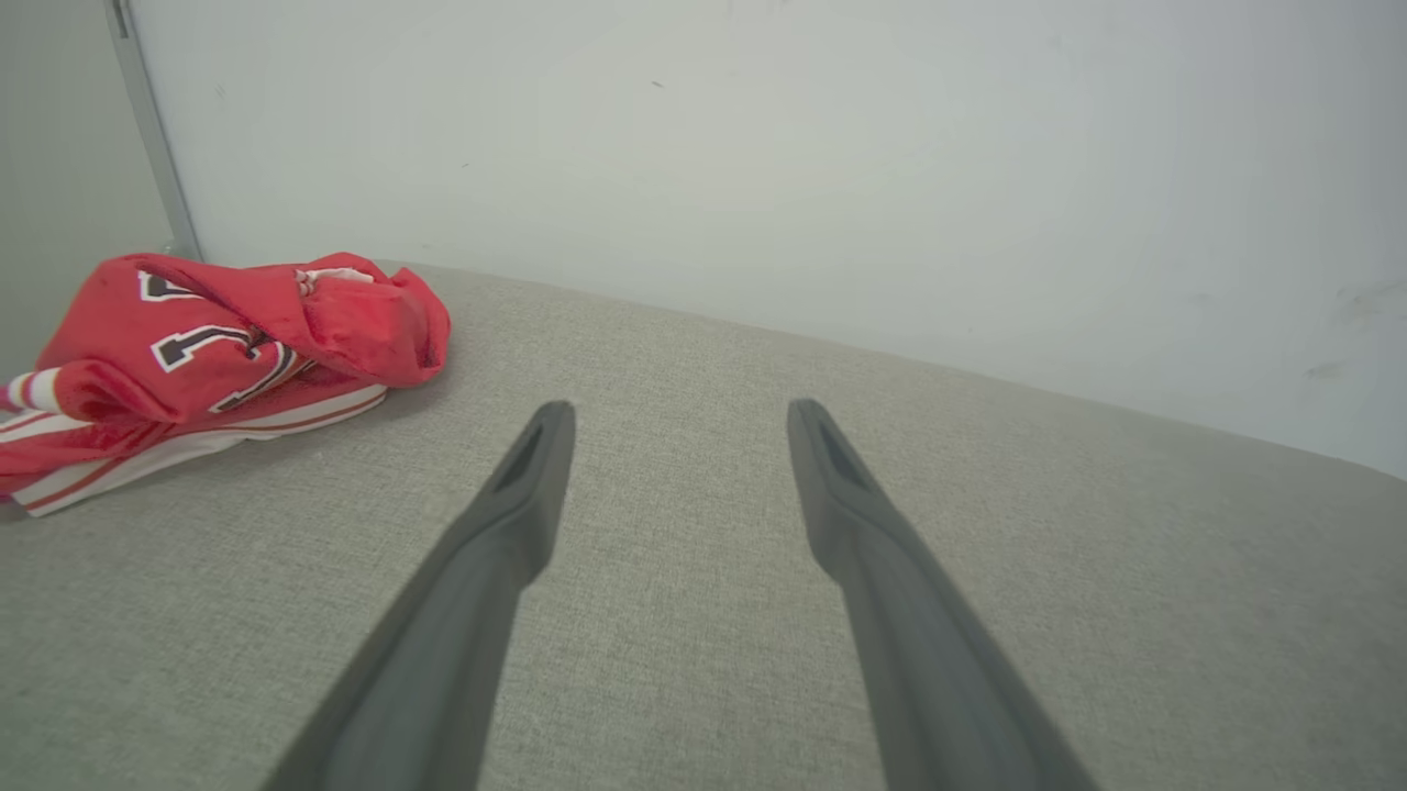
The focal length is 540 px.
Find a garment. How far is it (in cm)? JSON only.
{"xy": [221, 352], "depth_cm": 21.3}
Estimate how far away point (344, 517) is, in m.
0.24
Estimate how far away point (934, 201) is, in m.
0.57
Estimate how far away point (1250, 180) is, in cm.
51.8
